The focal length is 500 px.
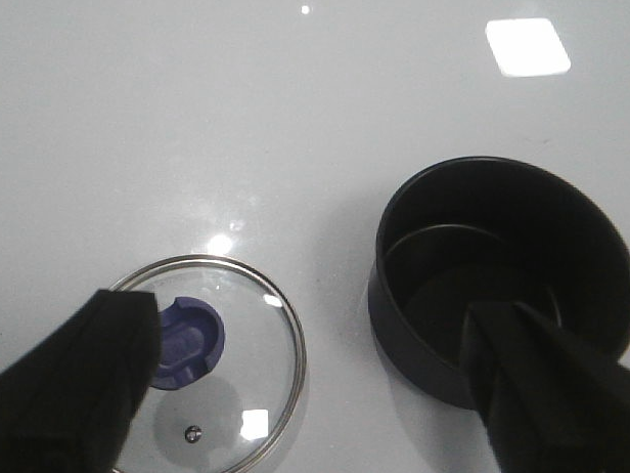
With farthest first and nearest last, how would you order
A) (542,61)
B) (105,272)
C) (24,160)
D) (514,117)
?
1. (542,61)
2. (514,117)
3. (24,160)
4. (105,272)

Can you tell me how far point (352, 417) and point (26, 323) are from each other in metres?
0.25

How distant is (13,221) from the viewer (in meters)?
0.42

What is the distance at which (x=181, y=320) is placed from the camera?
34.0cm

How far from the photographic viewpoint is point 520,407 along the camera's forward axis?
0.08 meters

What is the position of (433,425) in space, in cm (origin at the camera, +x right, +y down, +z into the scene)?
(8.3, 13.2, 36.2)

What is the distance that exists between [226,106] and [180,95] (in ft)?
0.16

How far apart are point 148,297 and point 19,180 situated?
16.35 inches

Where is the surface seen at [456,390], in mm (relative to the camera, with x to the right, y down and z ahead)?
(89, 97, 323)

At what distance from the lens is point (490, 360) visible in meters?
0.09

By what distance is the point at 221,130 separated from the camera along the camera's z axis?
48.2 cm

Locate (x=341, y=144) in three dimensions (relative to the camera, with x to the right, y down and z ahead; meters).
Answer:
(0.025, -0.088, 0.480)

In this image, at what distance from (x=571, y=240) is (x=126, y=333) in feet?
1.15

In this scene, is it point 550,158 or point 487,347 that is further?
point 550,158

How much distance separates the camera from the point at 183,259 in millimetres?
414

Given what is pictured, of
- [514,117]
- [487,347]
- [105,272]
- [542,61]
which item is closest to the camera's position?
[487,347]

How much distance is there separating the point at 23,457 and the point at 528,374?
0.08 m

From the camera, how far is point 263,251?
16.62 inches

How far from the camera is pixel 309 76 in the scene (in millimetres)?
521

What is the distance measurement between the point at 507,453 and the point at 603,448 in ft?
0.06

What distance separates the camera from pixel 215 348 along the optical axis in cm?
32.5

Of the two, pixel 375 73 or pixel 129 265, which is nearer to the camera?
pixel 129 265

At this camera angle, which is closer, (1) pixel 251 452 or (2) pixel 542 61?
(1) pixel 251 452
